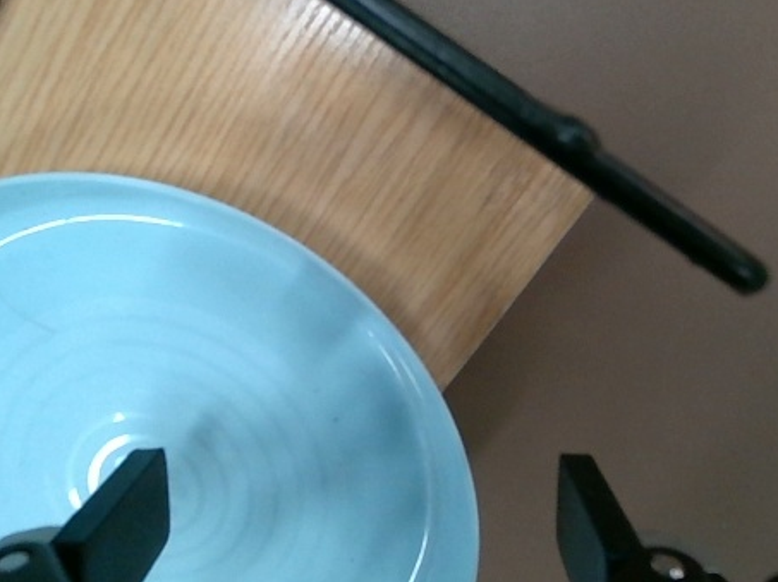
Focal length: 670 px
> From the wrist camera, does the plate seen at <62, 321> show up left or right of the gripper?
Left
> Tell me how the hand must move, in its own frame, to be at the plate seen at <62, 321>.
Left 3.1 in, up 1.4 in, forward 0.3 in
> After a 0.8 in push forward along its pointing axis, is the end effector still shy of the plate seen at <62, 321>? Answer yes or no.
No
